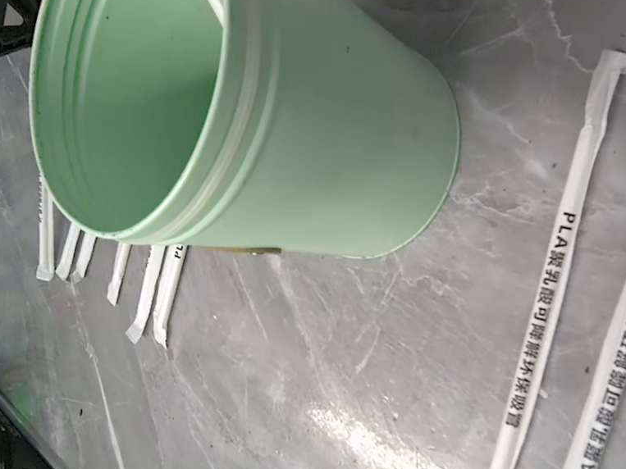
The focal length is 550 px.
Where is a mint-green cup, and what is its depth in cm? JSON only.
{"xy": [278, 130], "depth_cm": 16.4}
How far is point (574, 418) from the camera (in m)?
0.233
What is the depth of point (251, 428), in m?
0.343
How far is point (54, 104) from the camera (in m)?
0.208
